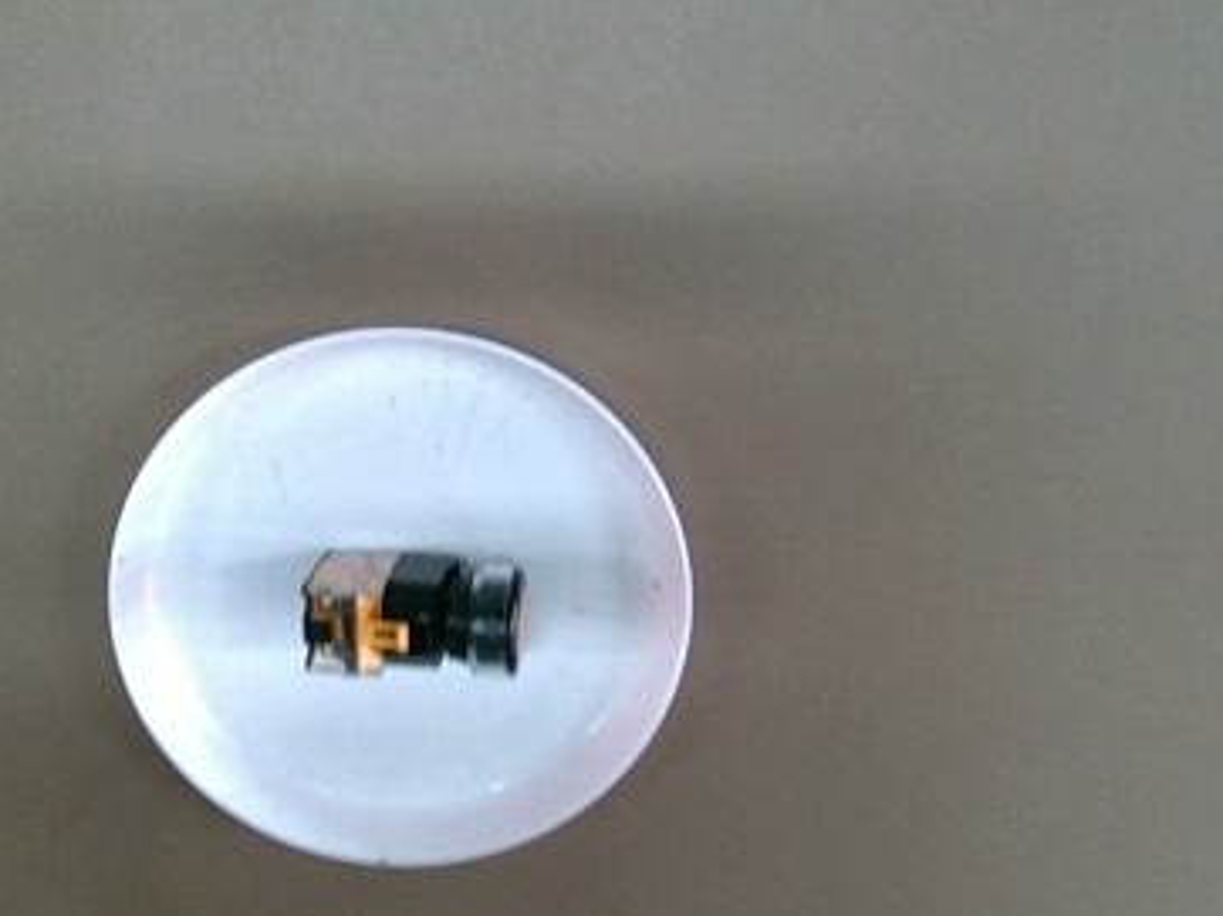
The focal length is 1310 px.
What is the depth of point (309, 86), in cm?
37.9
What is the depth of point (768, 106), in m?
0.382
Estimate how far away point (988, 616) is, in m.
0.439
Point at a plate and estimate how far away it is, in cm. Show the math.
Position in the image: (376, 437)
Opposite edges: (109, 596), (690, 596)
Apparent size = 690 - 109 = 581 px
Real size: about 18.6 cm
Distance = focal length * real size / apparent size = 1310 * 18.6 / 581 = 41.9 cm
